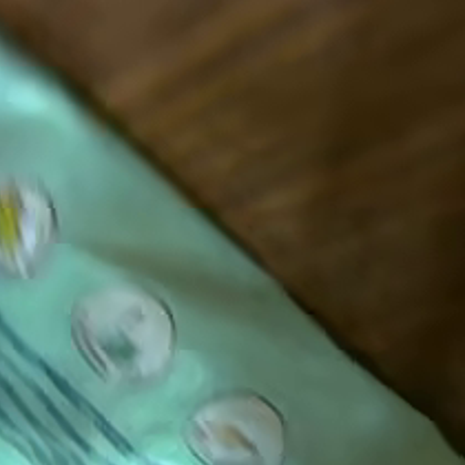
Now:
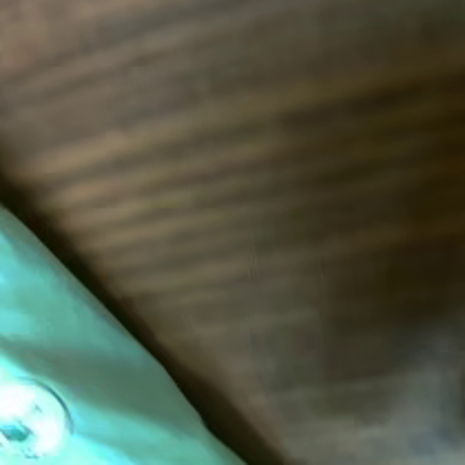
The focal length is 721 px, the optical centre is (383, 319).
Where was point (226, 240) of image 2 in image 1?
[294, 156]
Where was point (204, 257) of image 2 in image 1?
[273, 182]
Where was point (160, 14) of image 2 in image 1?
out of view
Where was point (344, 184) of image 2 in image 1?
[417, 60]
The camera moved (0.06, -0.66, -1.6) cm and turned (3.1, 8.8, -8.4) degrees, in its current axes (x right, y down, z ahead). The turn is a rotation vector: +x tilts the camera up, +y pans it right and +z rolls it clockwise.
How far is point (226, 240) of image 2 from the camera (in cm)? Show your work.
Same point in image 1: (294, 156)
Lens distortion: small
Without the rotation = (294, 156) rotated by (-3.1, -8.8, 8.4) degrees = (203, 173)
Disparity in y = 173 - 240 = -67 px
Pixels from centre = 173 - 319 = -146 px
Depth = (focal length * move down - pixels from centre * move ahead) / disparity = (721 * (-0.66) - (-146) * (-1.6)) / (-67) = (-475.86 - 233.6) / (-67) = -709.46 / (-67) = 10.6 cm
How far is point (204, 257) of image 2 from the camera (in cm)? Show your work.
Same point in image 1: (273, 182)
Lens distortion: small
Without the rotation = (273, 182) rotated by (-3.1, -8.8, 8.4) degrees = (177, 195)
Disparity in y = 195 - 257 = -62 px
Pixels from centre = 195 - 319 = -124 px
Depth = (focal length * move down - pixels from centre * move ahead) / disparity = (721 * (-0.66) - (-124) * (-1.6)) / (-62) = (-475.86 - 198.4) / (-62) = -674.26 / (-62) = 10.9 cm
